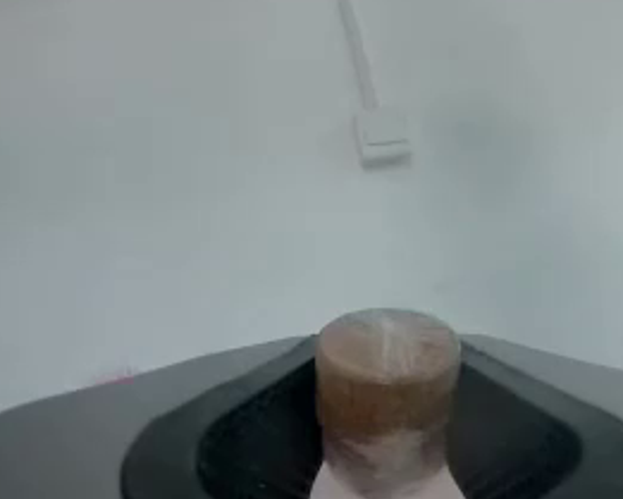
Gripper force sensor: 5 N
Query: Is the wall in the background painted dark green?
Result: No, it's a pale whitish grey
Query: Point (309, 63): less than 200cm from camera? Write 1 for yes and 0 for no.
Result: 1
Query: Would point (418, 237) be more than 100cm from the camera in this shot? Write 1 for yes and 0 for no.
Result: 0
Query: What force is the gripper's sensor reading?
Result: 5 N
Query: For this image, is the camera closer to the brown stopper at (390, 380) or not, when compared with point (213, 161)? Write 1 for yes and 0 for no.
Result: 1
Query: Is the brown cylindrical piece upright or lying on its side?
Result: Upright
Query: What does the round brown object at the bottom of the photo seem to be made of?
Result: Cork, or something like it
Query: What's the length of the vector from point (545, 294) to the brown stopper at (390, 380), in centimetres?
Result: About 62.8cm.
